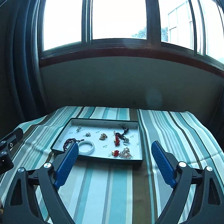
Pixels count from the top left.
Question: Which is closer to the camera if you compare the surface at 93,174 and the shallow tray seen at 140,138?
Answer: The surface at 93,174.

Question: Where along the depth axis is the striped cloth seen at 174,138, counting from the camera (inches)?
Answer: 15.8 inches.

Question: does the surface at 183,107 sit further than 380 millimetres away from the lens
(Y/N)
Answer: Y.

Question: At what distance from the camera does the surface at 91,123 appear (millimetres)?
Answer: 501 millimetres.

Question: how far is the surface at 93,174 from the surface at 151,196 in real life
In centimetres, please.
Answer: 19.0 centimetres.

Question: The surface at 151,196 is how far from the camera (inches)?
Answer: 8.1 inches.

